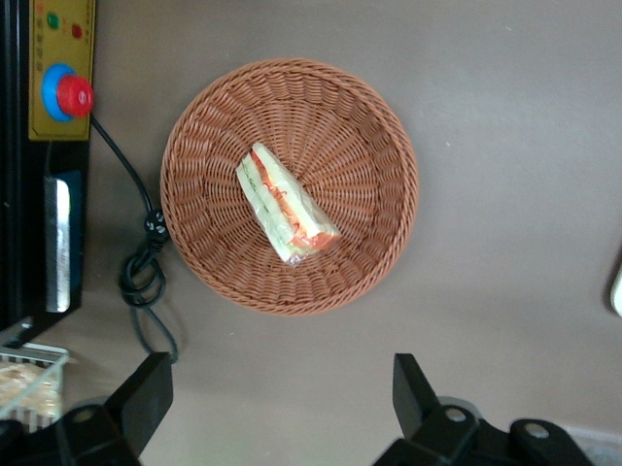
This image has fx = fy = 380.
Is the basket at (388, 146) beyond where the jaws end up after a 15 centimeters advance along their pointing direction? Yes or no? Yes
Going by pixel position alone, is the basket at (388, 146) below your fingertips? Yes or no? No
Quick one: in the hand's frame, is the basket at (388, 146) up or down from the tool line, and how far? 11.1 centimeters up
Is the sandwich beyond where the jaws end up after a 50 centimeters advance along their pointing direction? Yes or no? No
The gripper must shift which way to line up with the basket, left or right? Right
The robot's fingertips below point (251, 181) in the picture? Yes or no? Yes
